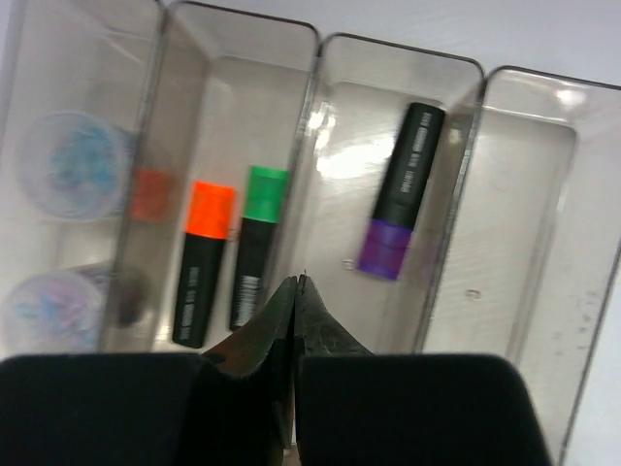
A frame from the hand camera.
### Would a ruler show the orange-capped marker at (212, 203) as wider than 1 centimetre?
Yes

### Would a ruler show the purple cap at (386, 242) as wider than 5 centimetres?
No

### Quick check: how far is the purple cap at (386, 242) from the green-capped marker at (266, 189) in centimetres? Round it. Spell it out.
Eight centimetres

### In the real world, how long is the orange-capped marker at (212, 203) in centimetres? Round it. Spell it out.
Ten centimetres

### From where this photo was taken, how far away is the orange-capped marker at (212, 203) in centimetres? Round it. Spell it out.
Twenty-three centimetres

